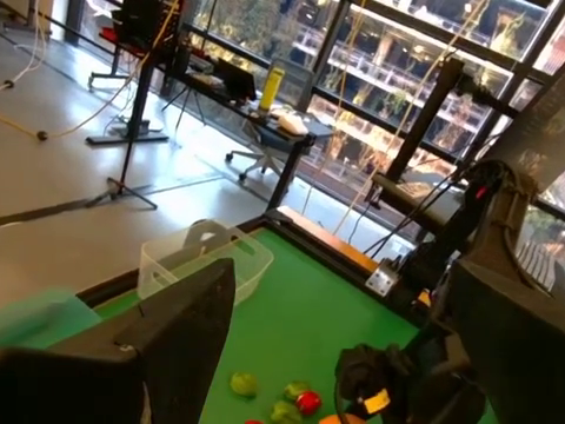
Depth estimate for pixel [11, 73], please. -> 3.34 m
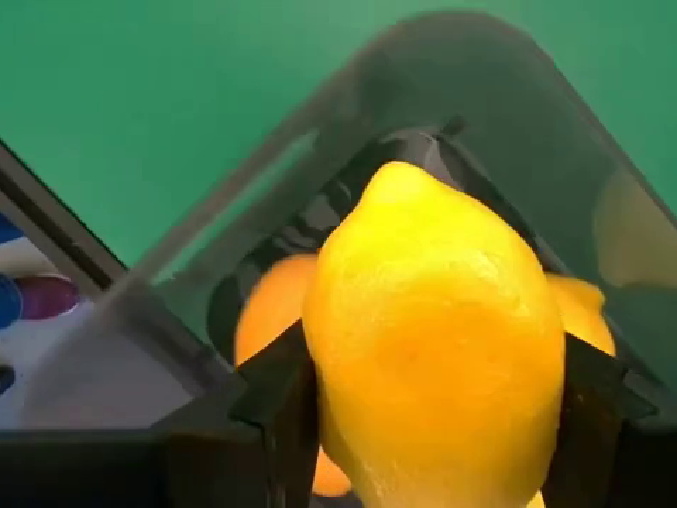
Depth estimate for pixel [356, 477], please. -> 0.08 m
